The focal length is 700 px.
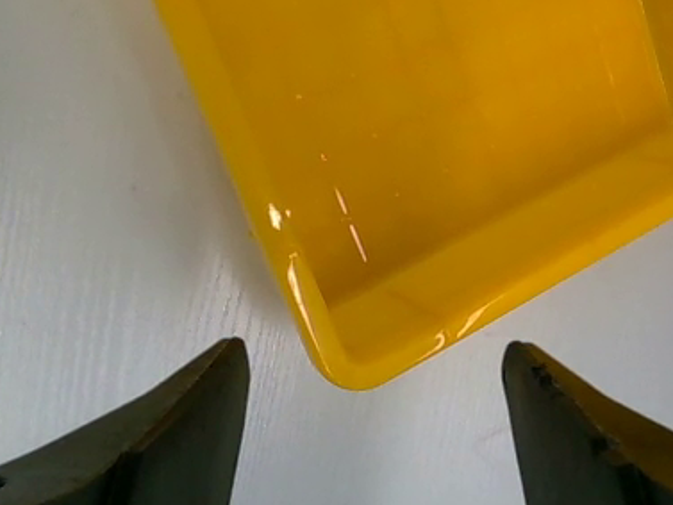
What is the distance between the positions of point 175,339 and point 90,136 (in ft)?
0.281

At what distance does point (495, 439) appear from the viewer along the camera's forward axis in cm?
34.2

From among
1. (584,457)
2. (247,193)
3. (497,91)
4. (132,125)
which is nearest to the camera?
(584,457)

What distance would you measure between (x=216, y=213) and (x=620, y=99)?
202 millimetres

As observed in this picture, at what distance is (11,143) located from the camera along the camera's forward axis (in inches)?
10.24

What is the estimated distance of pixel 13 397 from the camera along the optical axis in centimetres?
27.1

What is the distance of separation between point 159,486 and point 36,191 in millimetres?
201

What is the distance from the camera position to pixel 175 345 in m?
0.288

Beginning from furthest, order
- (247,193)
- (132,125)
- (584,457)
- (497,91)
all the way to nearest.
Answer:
1. (497,91)
2. (132,125)
3. (247,193)
4. (584,457)

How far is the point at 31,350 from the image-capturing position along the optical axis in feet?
0.890

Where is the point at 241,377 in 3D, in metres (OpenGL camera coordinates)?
(-0.019, -0.025, -0.142)

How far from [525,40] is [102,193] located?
0.640ft

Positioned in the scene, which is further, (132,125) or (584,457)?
(132,125)

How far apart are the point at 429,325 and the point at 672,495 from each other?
0.608ft

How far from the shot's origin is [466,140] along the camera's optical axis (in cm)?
31.0

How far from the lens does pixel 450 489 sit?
33.8 centimetres

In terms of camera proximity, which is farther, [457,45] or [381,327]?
[457,45]

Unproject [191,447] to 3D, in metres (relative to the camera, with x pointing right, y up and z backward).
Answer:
(-0.021, -0.029, -0.106)

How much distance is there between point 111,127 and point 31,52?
3.7cm

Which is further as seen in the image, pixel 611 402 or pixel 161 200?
pixel 161 200

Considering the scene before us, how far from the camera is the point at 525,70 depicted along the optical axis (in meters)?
0.315

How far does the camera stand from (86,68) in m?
0.264

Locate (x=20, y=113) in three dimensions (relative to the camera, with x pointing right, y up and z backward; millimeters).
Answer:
(-114, 50, -260)
